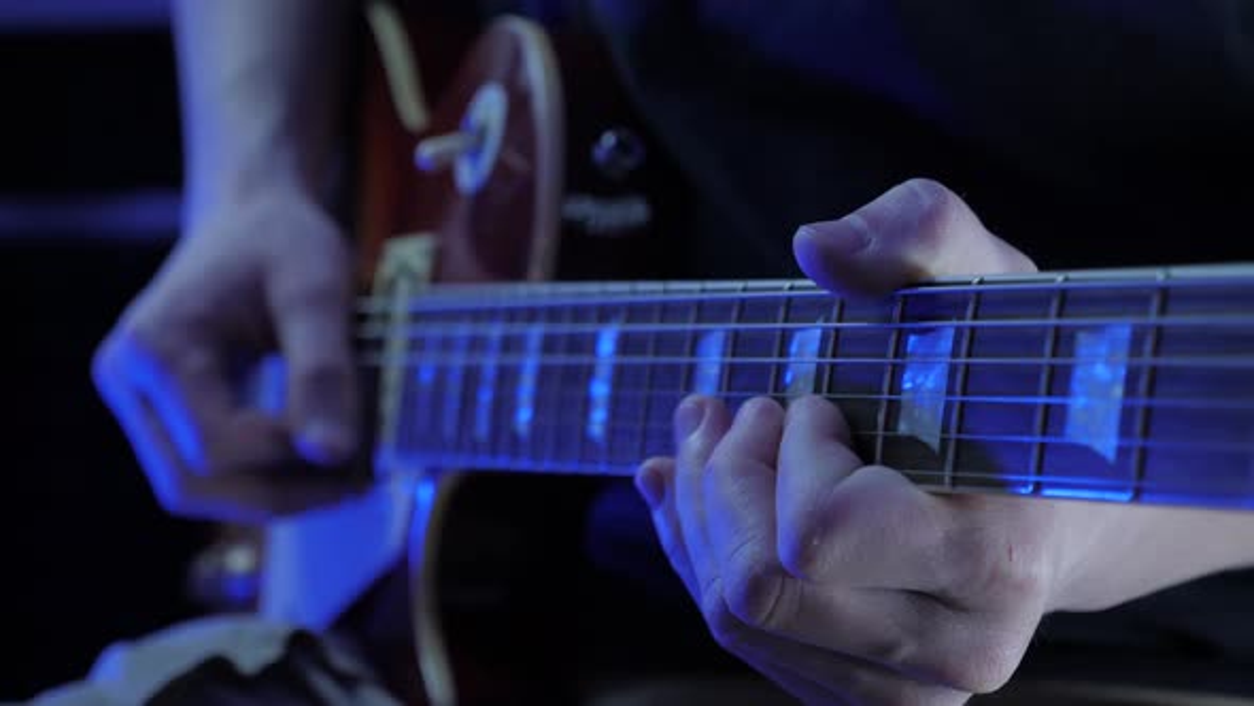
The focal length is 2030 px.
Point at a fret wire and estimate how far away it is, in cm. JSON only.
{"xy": [1148, 379], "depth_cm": 47.7}
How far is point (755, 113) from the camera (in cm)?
66.8
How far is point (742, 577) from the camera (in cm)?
52.8
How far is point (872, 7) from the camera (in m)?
0.588
